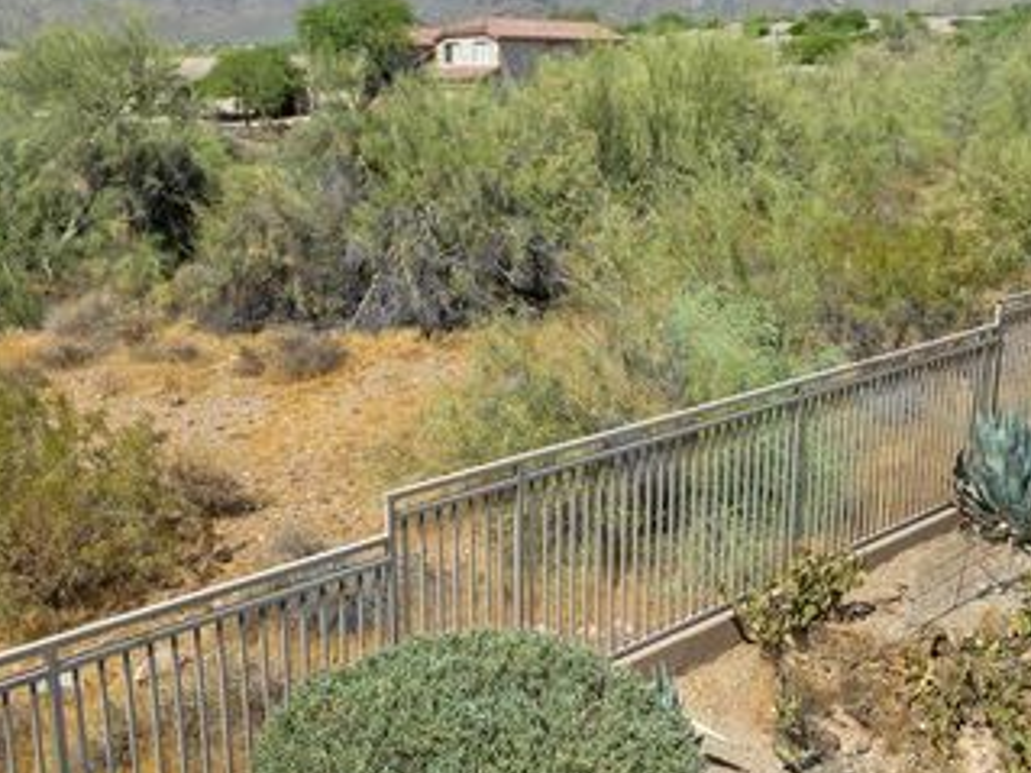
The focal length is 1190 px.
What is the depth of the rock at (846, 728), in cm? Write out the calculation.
Edge pixels: (830, 713), (869, 750)
Physical size: about 25.6 cm
Size in the image = sqrt((869 - 830)^2 + (750 - 713)^2) = 54 px
Distance = focal length * physical size / size in the image = 1190 * 25.6 / 54 = 564.1 cm
